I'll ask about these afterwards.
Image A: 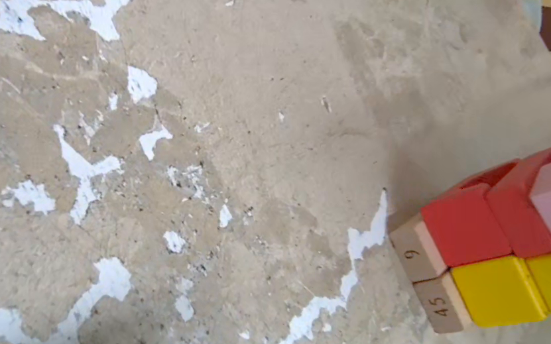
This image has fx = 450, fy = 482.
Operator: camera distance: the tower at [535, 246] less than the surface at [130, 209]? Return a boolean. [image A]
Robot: False
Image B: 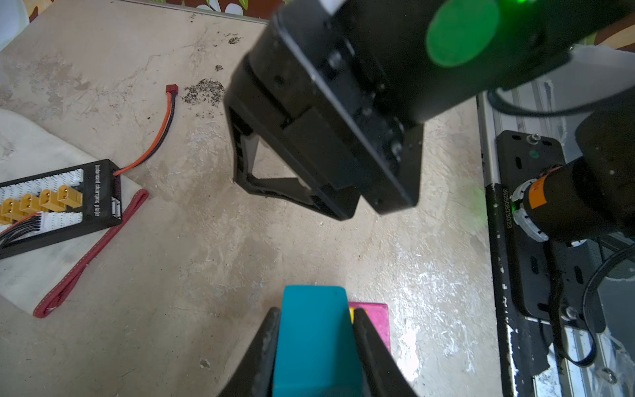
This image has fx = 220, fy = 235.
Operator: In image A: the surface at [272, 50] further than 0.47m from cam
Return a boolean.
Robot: False
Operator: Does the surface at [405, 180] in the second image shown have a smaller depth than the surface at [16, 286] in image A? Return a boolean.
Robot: True
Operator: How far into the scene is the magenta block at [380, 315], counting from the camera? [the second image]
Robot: 0.140m
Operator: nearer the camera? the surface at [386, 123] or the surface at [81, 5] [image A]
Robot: The surface at [81, 5]
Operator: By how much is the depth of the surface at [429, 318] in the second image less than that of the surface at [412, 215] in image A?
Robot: 0.060m
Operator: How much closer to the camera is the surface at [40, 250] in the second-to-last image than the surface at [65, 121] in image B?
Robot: 0.163m
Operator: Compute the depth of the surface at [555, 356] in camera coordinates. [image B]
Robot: 0.194m
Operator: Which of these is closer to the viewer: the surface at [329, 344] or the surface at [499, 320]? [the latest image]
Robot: The surface at [329, 344]
